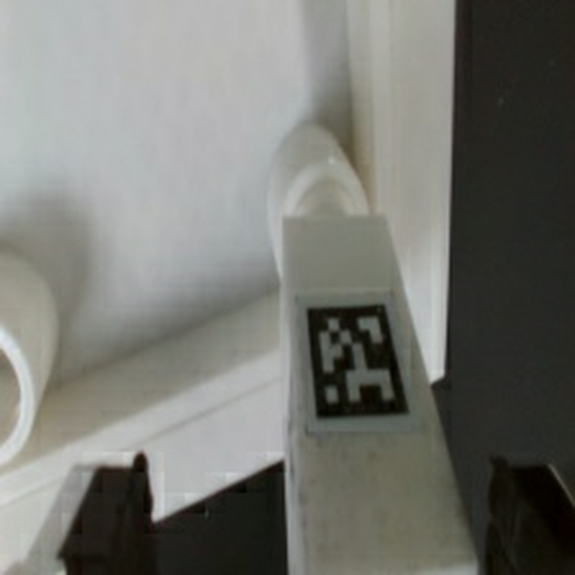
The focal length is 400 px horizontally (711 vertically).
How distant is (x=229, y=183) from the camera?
6.15 inches

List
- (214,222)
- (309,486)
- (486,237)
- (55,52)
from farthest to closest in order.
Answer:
(486,237)
(214,222)
(55,52)
(309,486)

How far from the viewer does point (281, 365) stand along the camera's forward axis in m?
0.151

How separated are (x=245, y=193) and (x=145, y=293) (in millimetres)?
46

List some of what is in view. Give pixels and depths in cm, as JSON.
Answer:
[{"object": "round fitting", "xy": [21, 334], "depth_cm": 13.2}, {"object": "tagged leg", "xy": [355, 360], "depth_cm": 9.6}, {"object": "tabletop", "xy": [155, 155], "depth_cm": 14.8}]

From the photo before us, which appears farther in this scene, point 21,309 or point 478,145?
point 478,145

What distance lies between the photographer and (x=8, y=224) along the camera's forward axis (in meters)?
0.145

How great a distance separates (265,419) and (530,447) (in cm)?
16.7

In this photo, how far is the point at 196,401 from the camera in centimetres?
14.8

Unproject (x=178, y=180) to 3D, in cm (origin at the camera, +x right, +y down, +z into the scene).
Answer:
(-4.3, -2.2, 15.2)

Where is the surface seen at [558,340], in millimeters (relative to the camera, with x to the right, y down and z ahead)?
(142, 17, 216)

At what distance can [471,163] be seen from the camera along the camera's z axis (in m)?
0.180

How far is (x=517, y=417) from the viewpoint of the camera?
224 mm

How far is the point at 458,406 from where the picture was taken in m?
0.214

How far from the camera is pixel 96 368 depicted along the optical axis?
0.164 metres

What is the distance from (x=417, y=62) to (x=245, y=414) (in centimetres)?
9.2

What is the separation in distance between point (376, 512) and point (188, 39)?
0.109m

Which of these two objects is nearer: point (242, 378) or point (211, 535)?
point (242, 378)
